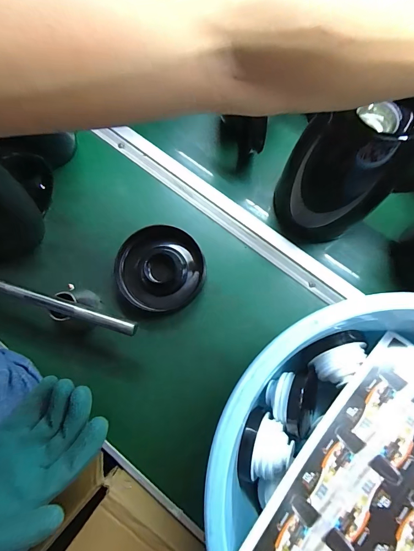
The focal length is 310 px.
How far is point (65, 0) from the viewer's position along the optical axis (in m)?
0.150

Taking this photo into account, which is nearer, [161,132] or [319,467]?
[319,467]

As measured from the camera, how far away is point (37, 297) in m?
0.380

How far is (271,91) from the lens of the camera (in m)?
0.195

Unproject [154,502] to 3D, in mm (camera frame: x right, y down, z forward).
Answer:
(-65, 284, 386)

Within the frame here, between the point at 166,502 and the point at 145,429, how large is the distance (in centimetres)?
8.8

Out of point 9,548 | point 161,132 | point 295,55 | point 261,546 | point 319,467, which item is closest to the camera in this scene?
point 295,55

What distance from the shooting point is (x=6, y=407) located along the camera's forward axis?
0.317 metres

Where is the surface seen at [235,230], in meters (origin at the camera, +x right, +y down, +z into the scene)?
(0.042, -0.068, 0.460)

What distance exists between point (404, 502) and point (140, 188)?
493mm

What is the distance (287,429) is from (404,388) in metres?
0.132

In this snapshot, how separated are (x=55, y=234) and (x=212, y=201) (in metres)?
0.243

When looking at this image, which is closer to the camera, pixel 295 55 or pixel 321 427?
pixel 295 55

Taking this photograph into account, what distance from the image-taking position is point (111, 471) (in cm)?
38.3

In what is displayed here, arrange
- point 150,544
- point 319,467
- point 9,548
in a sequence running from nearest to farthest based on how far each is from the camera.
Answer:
point 9,548 → point 319,467 → point 150,544

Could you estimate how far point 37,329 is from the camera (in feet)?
1.419

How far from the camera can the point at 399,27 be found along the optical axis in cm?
17.7

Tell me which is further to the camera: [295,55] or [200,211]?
[200,211]

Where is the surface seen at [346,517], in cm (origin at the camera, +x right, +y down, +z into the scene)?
(12.9, 22.6, 28.7)

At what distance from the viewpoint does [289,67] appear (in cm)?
18.0

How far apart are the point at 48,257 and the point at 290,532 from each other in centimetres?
44.2

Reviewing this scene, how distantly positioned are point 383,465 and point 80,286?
42.4cm

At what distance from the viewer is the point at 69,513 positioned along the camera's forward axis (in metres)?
0.344
